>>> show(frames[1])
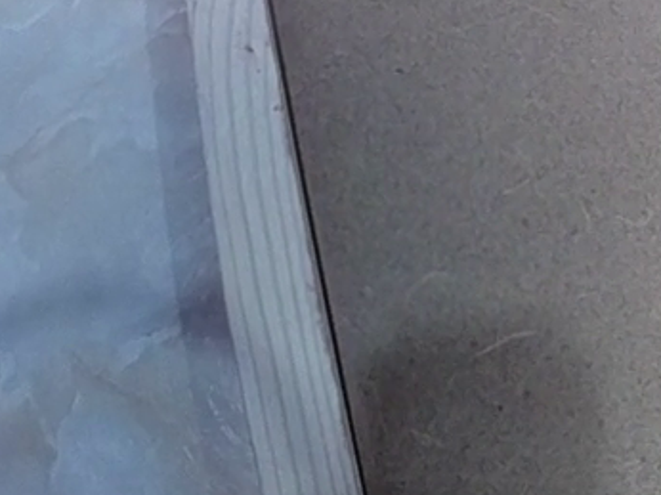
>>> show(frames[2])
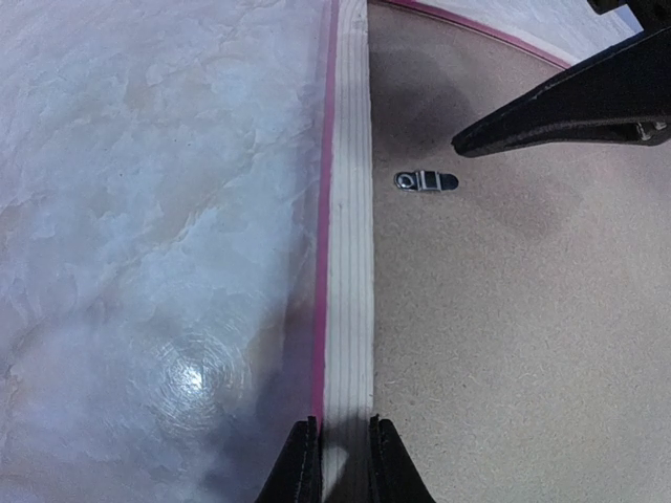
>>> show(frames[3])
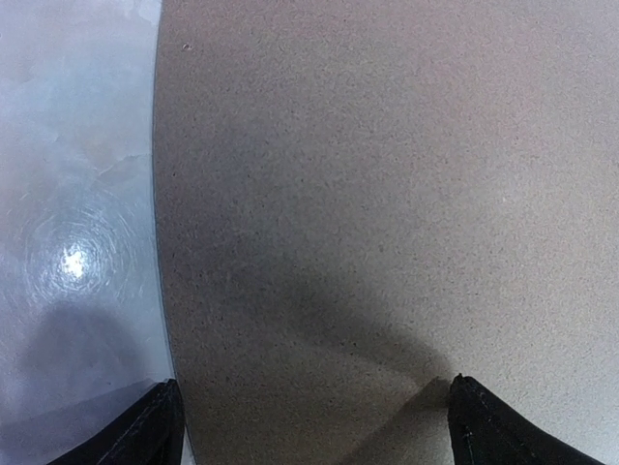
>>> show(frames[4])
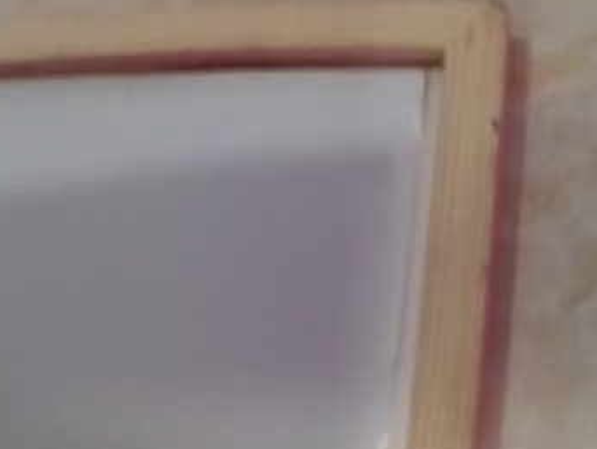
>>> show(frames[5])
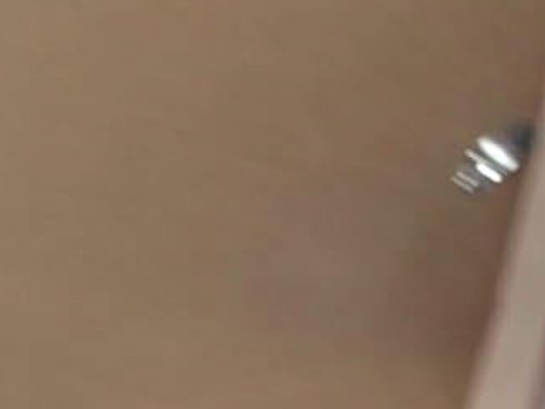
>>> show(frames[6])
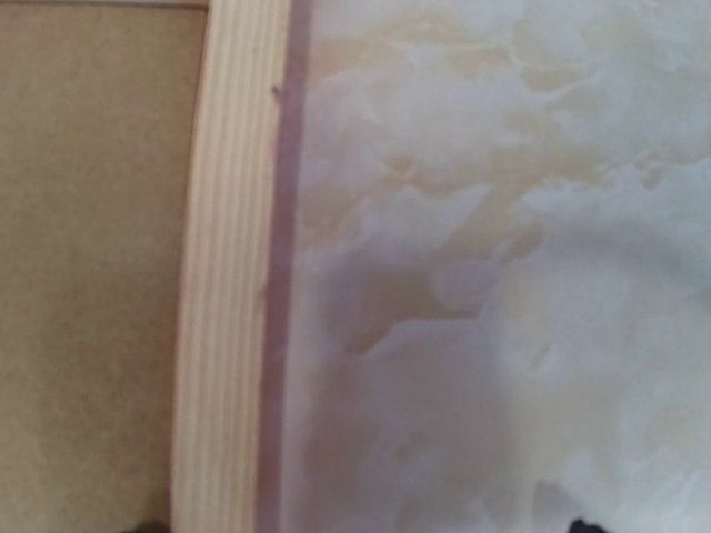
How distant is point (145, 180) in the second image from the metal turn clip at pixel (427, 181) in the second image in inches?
Approximately 4.2 inches.
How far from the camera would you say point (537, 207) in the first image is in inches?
The depth is 4.5 inches.
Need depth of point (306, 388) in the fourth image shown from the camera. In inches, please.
8.6 inches or so.
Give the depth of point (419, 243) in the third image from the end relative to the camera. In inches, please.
8.7 inches, roughly.
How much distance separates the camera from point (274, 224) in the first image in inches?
Somewhere near 4.4 inches.
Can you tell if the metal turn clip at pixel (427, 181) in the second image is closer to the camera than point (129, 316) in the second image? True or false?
false
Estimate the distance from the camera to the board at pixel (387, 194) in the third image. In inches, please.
About 4.3 inches from the camera.
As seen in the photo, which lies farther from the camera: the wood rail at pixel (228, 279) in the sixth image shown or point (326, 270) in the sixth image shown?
It would be point (326, 270) in the sixth image shown.
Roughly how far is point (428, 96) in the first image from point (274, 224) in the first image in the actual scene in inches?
~1.5 inches
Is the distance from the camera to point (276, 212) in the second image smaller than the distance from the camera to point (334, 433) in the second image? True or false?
false
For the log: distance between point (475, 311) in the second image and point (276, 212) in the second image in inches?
roughly 3.1 inches
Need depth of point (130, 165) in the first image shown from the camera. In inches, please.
Somewhere near 5.1 inches.
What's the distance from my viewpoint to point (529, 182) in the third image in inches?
Depth: 4.3 inches.
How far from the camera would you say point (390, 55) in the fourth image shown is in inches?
It's roughly 8.7 inches from the lens.
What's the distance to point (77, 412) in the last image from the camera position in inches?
I'd estimate 3.8 inches.
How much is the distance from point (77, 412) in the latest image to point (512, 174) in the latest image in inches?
It comes to 4.0 inches.
